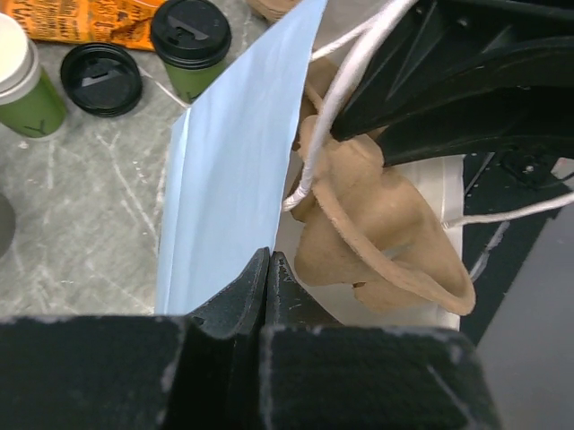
The depth of pixel (38, 303) is 15.1 inches.
The depth of pixel (202, 49) is 14.5 inches.
The depth of pixel (491, 382) is 16.9 inches.
The depth of pixel (26, 137) is 17.1 inches.
The depth of pixel (366, 83) is 7.4 inches.
